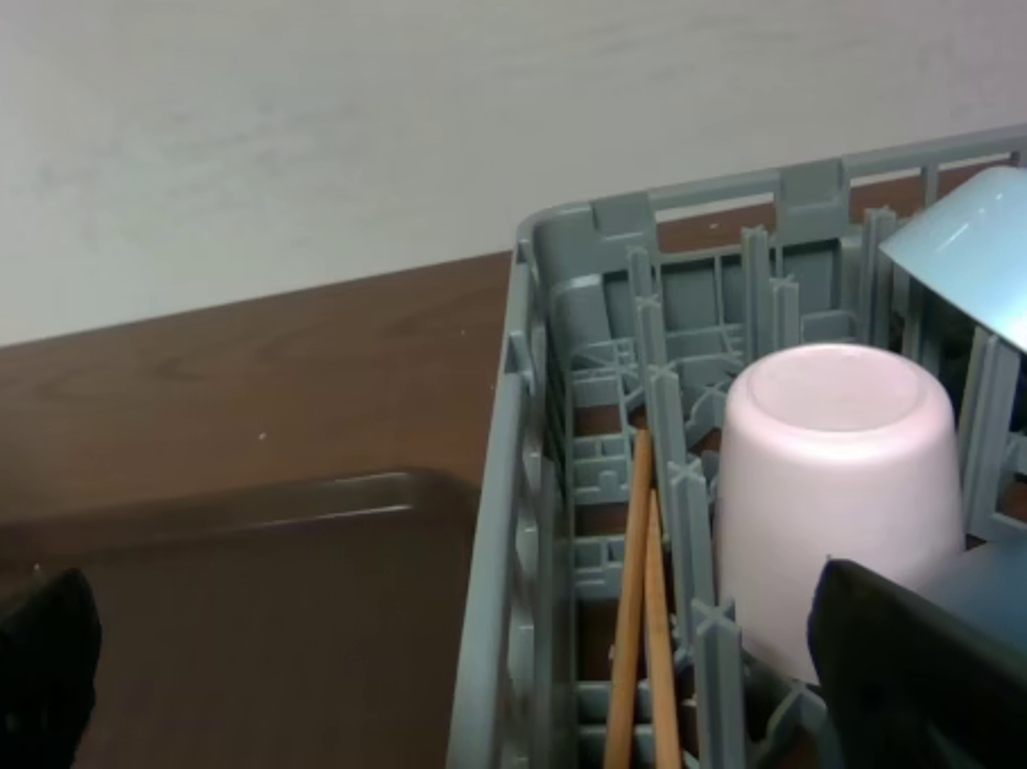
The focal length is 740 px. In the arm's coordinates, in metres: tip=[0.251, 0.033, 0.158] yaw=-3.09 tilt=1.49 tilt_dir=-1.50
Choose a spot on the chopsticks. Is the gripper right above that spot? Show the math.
Chopsticks: at (632, 607)
Where the gripper would land: below the image
Error right in the image: about 0.034 m
Error up in the image: about 0.118 m
Image right, in the arm's axes = (cos(yaw), sin(yaw)) = (cos(-3.09), sin(-3.09)) = (-0.999, -0.052)
Image up, in the arm's axes = (-sin(yaw), cos(yaw)) = (0.052, -0.999)
Move = error right * image right + error up * image up = 0.034 * (-0.999, -0.052) + 0.118 * (0.052, -0.999) = (-0.028, -0.120) m
Target = tip + move = (0.251, 0.033) + (-0.028, -0.120) = (0.223, -0.087) m
Distance to move = sqrt((-0.028)^2 + (-0.120)^2) = 0.123 m
Lined up (within 0.02 m)? 0.123 >= 0.02, so no
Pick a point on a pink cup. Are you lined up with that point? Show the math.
Pink cup: at (842, 498)
Where the gripper would land: below the image
Error right in the image: about 0.090 m
Error up in the image: about 0.082 m
Image right, in the arm's axes = (cos(yaw), sin(yaw)) = (cos(-3.09), sin(-3.09)) = (-0.999, -0.052)
Image up, in the arm's axes = (-sin(yaw), cos(yaw)) = (0.052, -0.999)
Move = error right * image right + error up * image up = 0.090 * (-0.999, -0.052) + 0.082 * (0.052, -0.999) = (-0.086, -0.087) m
Target = tip + move = (0.251, 0.033) + (-0.086, -0.087) = (0.165, -0.054) m
Distance to move = sqrt((-0.086)^2 + (-0.087)^2) = 0.122 m
Lined up (within 0.02 m)? 0.122 >= 0.02, so no
